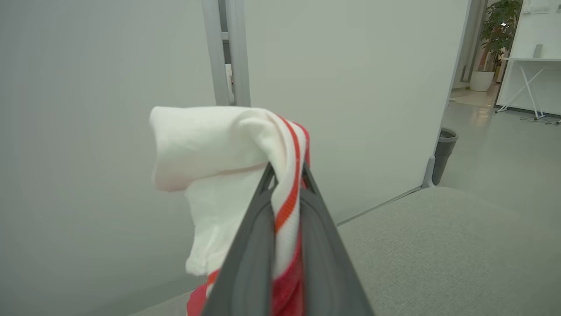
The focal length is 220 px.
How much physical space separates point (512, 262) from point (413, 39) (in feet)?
2.001

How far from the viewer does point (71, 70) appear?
0.344 metres

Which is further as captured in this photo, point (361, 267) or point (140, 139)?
point (140, 139)

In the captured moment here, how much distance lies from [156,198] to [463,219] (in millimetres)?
718

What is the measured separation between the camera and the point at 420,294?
0.310 m

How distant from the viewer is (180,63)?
0.420 metres

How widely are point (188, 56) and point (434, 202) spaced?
69.6 centimetres

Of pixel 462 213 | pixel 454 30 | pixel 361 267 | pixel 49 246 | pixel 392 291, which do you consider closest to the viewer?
pixel 392 291

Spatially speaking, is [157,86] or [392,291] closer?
[392,291]

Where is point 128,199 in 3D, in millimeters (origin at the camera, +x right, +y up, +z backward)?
(-330, -103, -456)

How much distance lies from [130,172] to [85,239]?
0.179 meters

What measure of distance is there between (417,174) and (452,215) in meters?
0.450

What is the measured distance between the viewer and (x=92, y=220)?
43.4cm

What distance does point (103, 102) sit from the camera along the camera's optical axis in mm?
382

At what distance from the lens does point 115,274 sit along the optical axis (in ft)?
1.609

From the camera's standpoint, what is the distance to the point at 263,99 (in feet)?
1.698

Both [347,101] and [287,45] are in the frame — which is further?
[347,101]

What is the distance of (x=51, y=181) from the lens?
0.380m

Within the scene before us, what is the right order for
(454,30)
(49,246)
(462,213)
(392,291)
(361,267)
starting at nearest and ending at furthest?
(392,291)
(361,267)
(49,246)
(462,213)
(454,30)

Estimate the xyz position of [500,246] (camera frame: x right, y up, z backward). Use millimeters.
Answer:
(441, -190, -401)

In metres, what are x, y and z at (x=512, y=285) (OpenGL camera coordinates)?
(0.378, -0.217, -0.319)

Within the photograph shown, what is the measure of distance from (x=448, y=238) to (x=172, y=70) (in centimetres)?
65.4

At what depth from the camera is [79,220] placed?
0.423 metres
